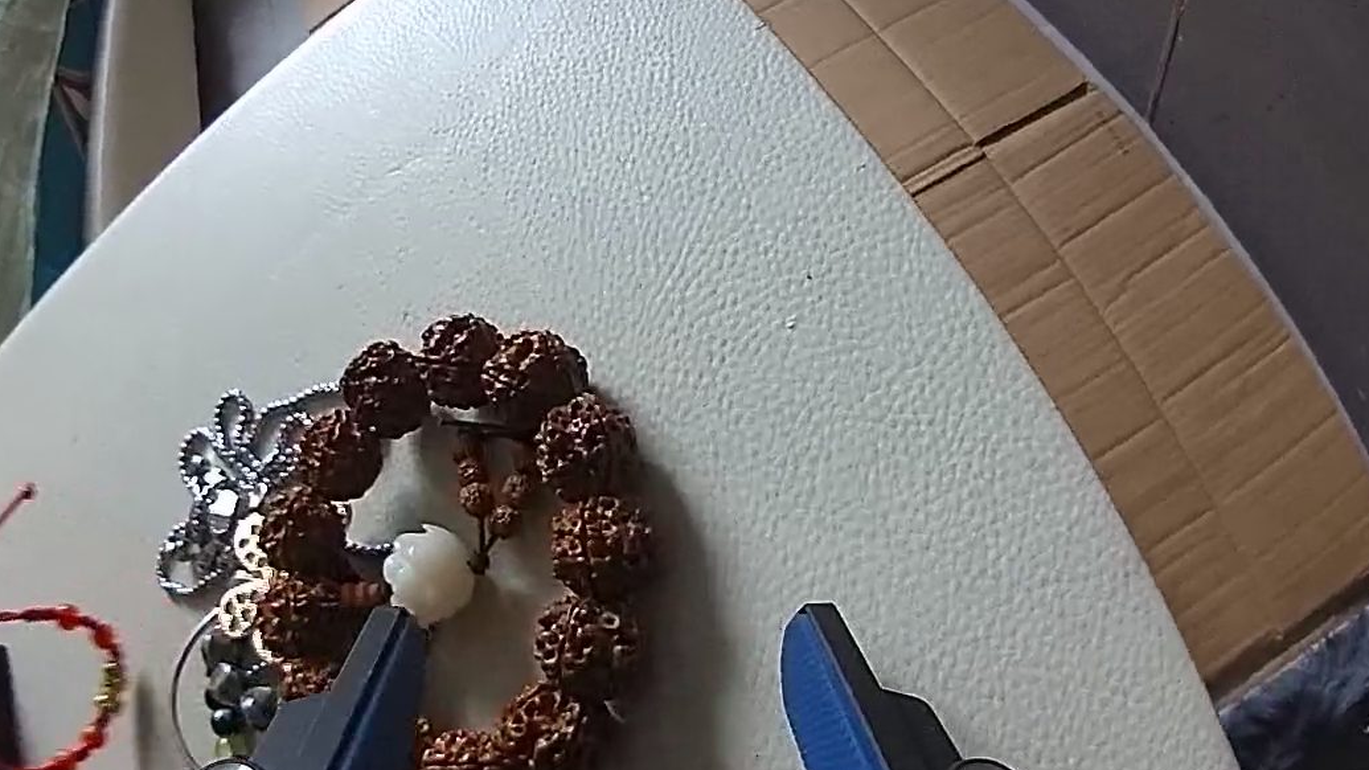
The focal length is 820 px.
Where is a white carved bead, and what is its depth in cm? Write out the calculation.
Location: (430, 574)
Opposite edges: (415, 531), (448, 619)
Size in the image = sqrt((448 - 415)^2 + (619 - 531)^2) = 94 px
Physical size ≈ 1.8 cm
Depth = focal length * physical size / size in the image = 820 * 1.8 / 94 = 15.7 cm
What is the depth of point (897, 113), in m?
0.627
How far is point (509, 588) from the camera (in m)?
0.155
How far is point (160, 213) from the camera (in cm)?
24.9
